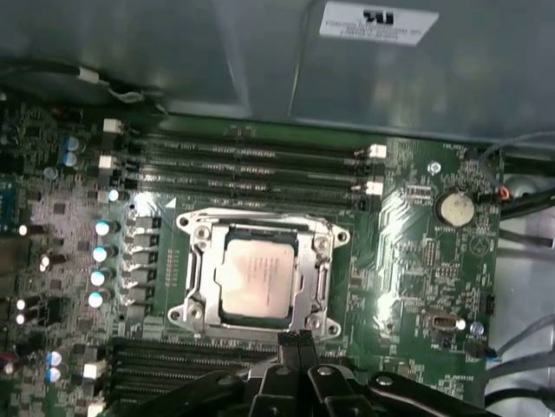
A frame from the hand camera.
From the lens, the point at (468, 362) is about 208 millimeters away.
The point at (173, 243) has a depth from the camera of 204 millimeters.
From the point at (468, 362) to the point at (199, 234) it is 180 millimeters.
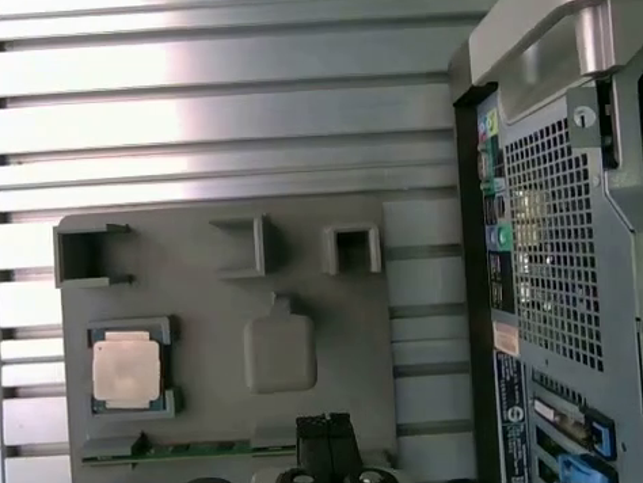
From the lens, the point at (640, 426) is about 205 millimeters away.
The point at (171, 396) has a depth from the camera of 343 millimeters.
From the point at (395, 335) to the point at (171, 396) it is 153 millimeters.
